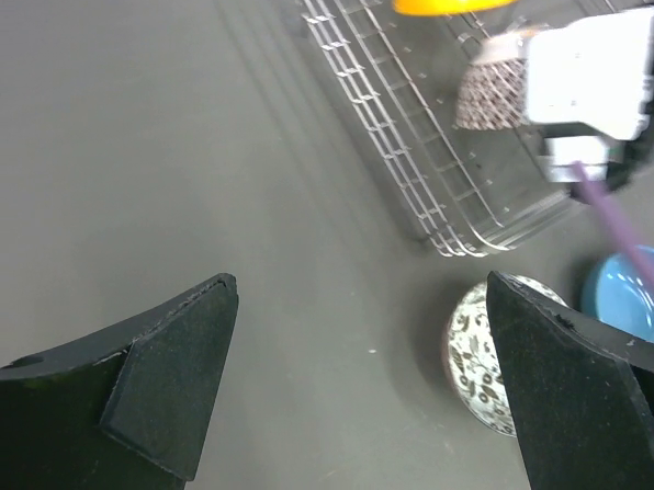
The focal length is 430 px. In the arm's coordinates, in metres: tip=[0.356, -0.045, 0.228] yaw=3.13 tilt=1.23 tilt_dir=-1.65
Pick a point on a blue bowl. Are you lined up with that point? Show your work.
Blue bowl: pixel (616, 297)
Spot straight below the gripper: (308, 341)
Offset right in the image ≈ 0.291 m
Offset up in the image ≈ 0.047 m
Image right, in the arm's axes = (cos(yaw), sin(yaw)) = (cos(3.13), sin(3.13)) = (-1.000, 0.012)
Image up, in the arm's axes = (-sin(yaw), cos(yaw)) = (-0.012, -1.000)
Move = offset right × image right + offset up × image up = 0.291 × (-1.000, 0.012) + 0.047 × (-0.012, -1.000) = (-0.292, -0.044) m
Goal = tip + move = (0.356, -0.045) + (-0.292, -0.044) = (0.064, -0.089) m
Length of the move = √((-0.292)² + (-0.044)²) = 0.295 m
Lined up (within 0.02 m)? 0.295 ≥ 0.02, so no
